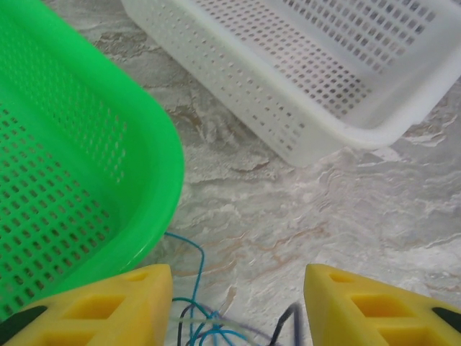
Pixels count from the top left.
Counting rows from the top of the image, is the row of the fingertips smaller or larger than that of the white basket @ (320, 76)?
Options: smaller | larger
larger
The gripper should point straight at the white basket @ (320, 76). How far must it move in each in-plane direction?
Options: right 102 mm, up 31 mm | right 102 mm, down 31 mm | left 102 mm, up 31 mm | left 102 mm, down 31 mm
right 102 mm, up 31 mm
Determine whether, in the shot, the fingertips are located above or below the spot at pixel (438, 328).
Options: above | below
above
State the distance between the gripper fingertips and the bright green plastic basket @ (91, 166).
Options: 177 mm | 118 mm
177 mm
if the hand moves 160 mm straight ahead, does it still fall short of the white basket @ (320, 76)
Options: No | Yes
Yes
